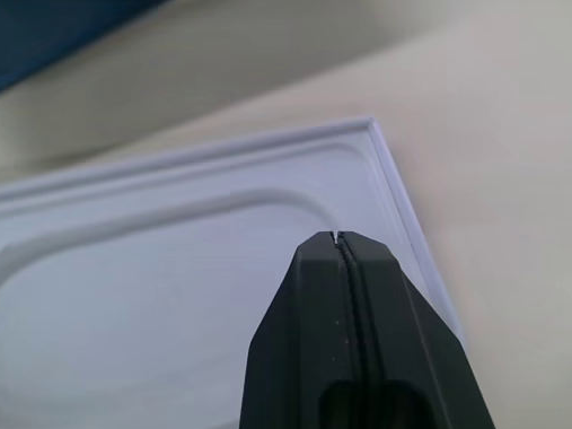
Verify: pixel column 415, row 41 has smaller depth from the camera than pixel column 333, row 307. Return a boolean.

False

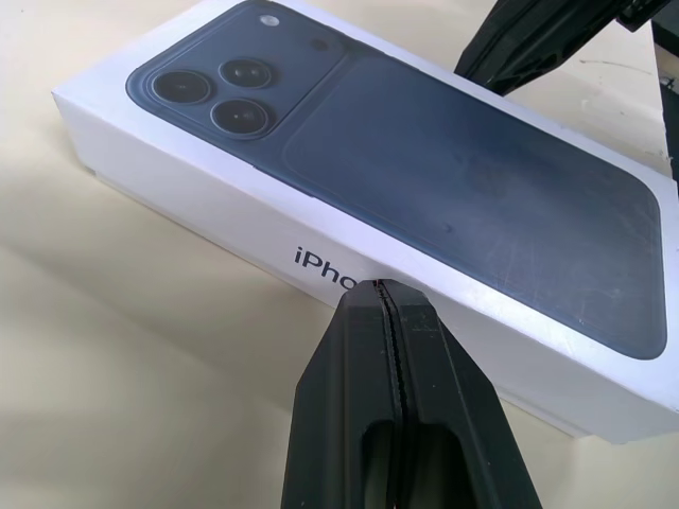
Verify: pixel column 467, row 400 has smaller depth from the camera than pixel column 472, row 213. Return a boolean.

True

